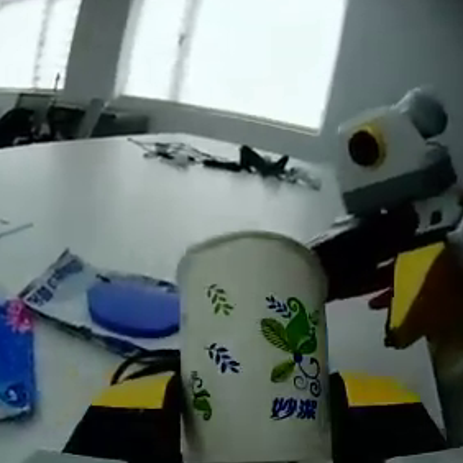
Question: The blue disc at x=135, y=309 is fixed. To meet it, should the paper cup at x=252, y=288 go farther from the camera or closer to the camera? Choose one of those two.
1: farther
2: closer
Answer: 1

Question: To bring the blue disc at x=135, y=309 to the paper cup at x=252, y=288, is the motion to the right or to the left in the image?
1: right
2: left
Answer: 1

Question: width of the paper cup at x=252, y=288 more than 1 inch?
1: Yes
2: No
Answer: 1

